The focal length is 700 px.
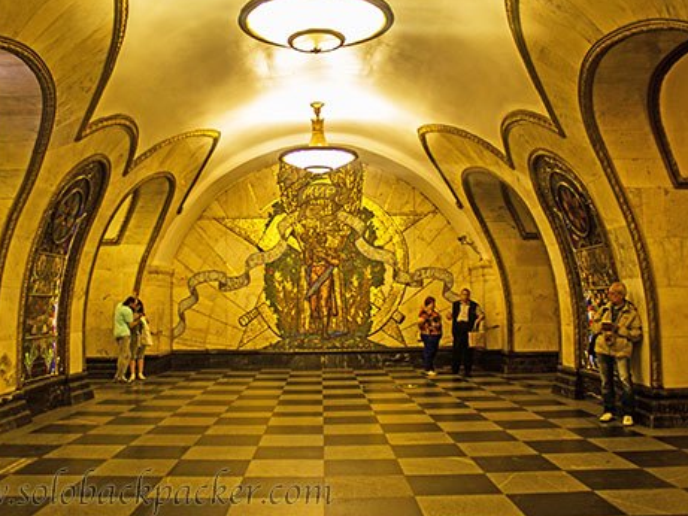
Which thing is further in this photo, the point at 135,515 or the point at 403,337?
the point at 403,337

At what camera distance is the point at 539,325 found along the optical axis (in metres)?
11.7

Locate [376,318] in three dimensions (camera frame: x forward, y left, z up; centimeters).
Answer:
(1334, -61, -114)

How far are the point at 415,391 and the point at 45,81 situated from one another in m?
5.96

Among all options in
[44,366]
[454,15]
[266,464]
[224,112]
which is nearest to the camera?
[266,464]

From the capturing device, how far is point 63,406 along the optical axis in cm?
809

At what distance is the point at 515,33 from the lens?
6115 mm

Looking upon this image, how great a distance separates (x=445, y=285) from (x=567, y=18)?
8074mm

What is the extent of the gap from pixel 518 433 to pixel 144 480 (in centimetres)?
333

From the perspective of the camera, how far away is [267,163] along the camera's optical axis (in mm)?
13363

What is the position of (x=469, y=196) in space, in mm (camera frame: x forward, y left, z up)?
(11113, -1961, 973)

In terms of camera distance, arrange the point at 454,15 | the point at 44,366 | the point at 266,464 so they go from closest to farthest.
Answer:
the point at 266,464 < the point at 454,15 < the point at 44,366

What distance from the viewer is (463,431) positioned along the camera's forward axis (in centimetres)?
640

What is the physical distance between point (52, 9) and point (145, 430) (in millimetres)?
3755

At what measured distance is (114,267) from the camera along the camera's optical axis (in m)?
11.6

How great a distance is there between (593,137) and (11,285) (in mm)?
5881

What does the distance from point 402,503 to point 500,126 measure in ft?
17.4

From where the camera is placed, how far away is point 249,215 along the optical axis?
529 inches

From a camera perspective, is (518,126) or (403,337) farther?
(403,337)

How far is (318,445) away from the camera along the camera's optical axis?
5849 mm

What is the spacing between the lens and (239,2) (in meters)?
6.26

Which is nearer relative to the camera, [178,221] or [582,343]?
[582,343]

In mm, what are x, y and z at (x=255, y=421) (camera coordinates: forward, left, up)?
(7105, 890, -1648)
